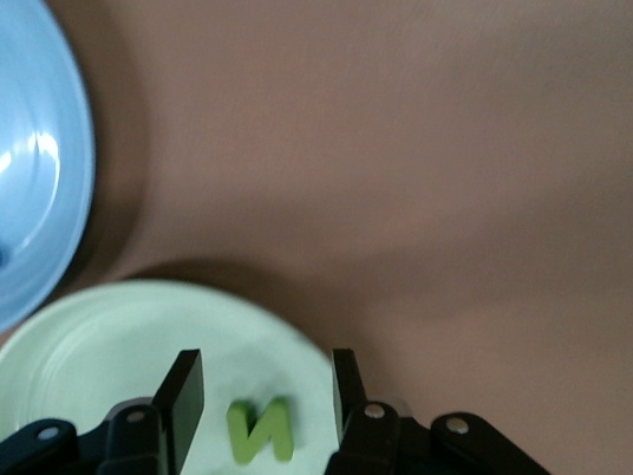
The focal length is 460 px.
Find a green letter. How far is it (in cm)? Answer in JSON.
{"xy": [272, 427], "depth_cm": 22.0}
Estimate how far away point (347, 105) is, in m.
0.200
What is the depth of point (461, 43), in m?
0.190
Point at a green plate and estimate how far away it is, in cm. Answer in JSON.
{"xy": [100, 349], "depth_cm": 22.8}
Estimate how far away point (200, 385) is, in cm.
15.6
